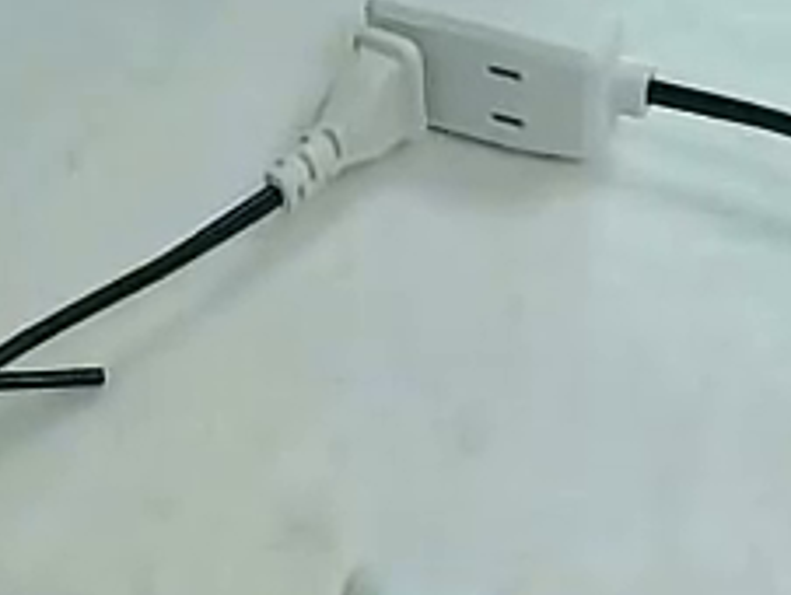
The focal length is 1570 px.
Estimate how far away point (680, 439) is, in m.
0.274
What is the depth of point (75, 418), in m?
0.281
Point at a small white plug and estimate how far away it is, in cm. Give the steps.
Location: (372, 110)
Edge pixels: (325, 182), (412, 47)
Size in pixels = √((412 − 325)² + (182 − 47)²) = 161 px
Actual size ≈ 2.9 cm
Depth = focal length × actual size ÷ size in pixels = 1570 × 2.9 ÷ 161 = 28.3 cm
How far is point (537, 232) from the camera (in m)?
0.301
